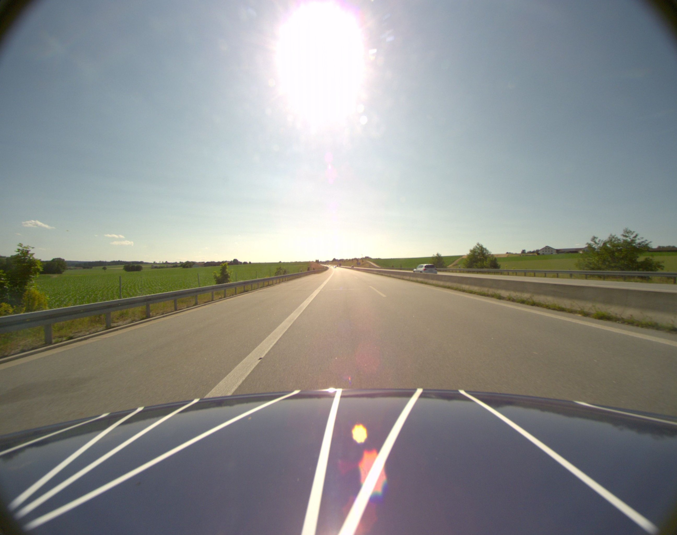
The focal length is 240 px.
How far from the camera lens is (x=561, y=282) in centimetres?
1823

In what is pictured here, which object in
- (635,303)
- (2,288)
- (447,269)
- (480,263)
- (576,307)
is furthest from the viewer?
(480,263)

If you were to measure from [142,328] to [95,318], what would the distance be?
129cm

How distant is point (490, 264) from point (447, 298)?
112ft

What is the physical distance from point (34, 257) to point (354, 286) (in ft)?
52.8

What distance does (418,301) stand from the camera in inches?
414

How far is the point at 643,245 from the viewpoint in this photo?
799 inches

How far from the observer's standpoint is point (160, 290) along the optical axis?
5155 cm

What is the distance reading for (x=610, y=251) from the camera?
2257 cm

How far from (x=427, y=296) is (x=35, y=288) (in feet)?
54.2

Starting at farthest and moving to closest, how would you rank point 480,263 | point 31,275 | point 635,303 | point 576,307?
point 480,263
point 31,275
point 576,307
point 635,303

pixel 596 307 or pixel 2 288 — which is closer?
pixel 596 307

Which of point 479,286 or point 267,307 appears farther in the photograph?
point 479,286

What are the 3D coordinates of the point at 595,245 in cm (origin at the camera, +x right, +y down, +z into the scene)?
(2585, -243, 2403)

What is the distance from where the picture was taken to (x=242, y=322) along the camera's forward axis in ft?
24.5

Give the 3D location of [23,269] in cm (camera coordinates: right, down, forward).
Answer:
(-1239, -2, 930)

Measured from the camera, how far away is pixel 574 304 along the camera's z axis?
699 cm

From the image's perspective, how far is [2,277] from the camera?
335 inches

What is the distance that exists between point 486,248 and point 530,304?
130ft

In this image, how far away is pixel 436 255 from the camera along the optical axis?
60.7 meters

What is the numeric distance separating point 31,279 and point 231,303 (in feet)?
24.1

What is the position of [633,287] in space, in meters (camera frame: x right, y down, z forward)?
(17.72, 1.03, 14.33)
